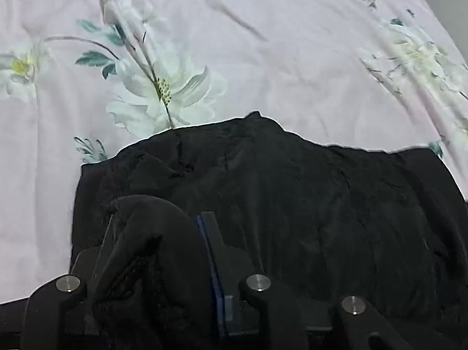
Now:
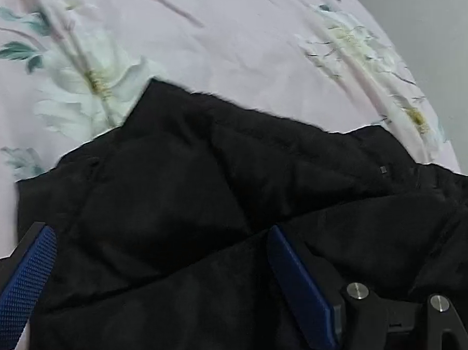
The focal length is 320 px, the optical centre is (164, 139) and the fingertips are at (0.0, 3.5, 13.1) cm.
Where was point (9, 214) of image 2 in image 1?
[73, 189]
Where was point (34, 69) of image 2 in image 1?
[108, 74]
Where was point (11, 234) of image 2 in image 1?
[71, 204]
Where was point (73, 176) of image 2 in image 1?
[120, 163]
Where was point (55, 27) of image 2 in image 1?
[129, 38]
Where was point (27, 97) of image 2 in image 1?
[100, 98]
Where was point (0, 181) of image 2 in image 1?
[71, 163]
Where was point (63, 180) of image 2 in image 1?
[113, 164]
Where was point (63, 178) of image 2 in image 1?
[113, 163]
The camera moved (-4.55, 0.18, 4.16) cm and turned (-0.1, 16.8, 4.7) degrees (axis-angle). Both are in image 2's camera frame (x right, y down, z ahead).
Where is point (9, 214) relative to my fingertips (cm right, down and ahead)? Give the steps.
Same point in image 1: (73, 189)
Lens distortion: too large to triangulate
Depth: about 20.4 cm
Right of the camera: about -11.0 cm
Down from the camera: about 5.3 cm
From the fingertips = (right, down, depth) - fingertips = (-11.0, 5.3, 20.4) - (0.0, 3.5, 13.1) = (-11.0, 1.8, 7.3) cm
Between the fingers? no
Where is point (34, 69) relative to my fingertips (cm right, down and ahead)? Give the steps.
Same point in image 1: (108, 74)
Lens distortion: too large to triangulate
Depth: about 27.3 cm
Right of the camera: about -12.0 cm
Down from the camera: about -6.5 cm
From the fingertips = (right, down, depth) - fingertips = (-12.0, -6.5, 27.3) - (0.0, 3.5, 13.1) = (-12.0, -10.0, 14.2) cm
Between the fingers? no
